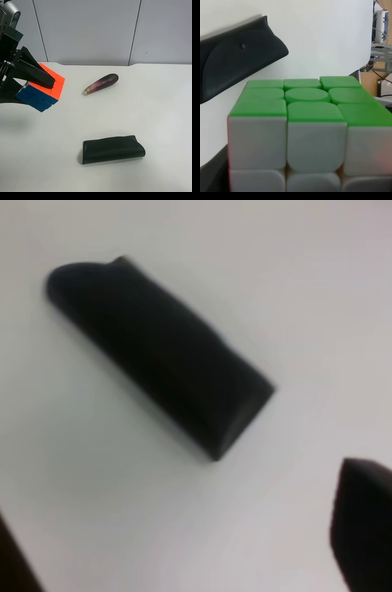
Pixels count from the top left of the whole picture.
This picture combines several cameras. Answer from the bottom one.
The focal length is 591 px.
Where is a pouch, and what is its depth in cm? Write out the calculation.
Location: (163, 354)
Opposite edges: (126, 374), (190, 309)
Size in pixels = √((190 - 126)² + (374 - 309)²) = 91 px
Actual size ≈ 6.0 cm
Depth = focal length · actual size / size in pixels = 591 · 6.0 / 91 = 39.0 cm
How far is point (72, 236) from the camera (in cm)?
44.9
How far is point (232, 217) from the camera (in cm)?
44.9
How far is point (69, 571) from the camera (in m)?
0.342
